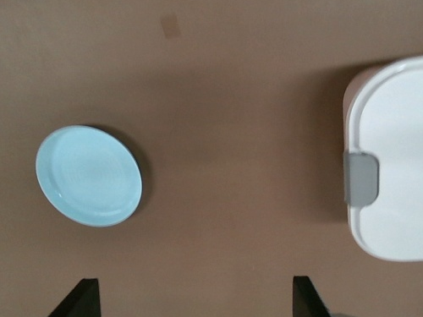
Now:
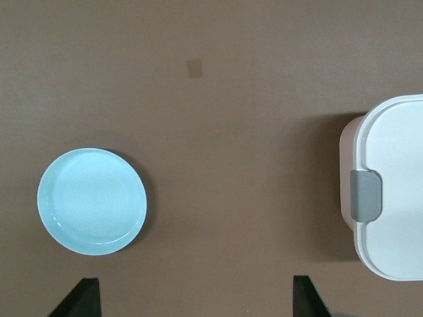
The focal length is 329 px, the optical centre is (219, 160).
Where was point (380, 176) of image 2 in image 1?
[376, 158]
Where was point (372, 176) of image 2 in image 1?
[367, 159]
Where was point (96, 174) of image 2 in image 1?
[87, 150]
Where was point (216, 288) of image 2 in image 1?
[220, 249]
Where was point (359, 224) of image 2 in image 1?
[352, 209]
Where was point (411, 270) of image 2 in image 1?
[411, 252]
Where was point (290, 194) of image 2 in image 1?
[290, 158]
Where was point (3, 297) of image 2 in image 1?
[32, 260]
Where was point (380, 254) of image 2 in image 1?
[375, 237]
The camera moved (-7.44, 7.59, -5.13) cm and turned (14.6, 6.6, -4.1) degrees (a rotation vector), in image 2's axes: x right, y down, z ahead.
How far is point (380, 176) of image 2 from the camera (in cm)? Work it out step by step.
In image 1: (376, 158)
Lens distortion: small
With the camera's turn undone = (376, 158) rotated by (-14.6, -6.6, 4.1) degrees = (333, 252)
Parallax in y = 252 - 176 = 76 px
Pixels from centre = 252 - 160 = 92 px
Depth = (focal length · move down - pixels from centre · move ahead) / parallax = (329 · 7.59 - 92 · (-5.13)) / 76 = (2497.11 - (-471.96)) / 76 = 2969.07 / 76 = 39.1 cm
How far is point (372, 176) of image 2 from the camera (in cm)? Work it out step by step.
In image 1: (367, 159)
Lens distortion: small
With the camera's turn undone = (367, 159) rotated by (-14.6, -6.6, 4.1) degrees = (324, 252)
Parallax in y = 252 - 176 = 76 px
Pixels from centre = 252 - 160 = 92 px
Depth = (focal length · move down - pixels from centre · move ahead) / parallax = (329 · 7.59 - 92 · (-5.13)) / 76 = (2497.11 - (-471.96)) / 76 = 2969.07 / 76 = 39.1 cm
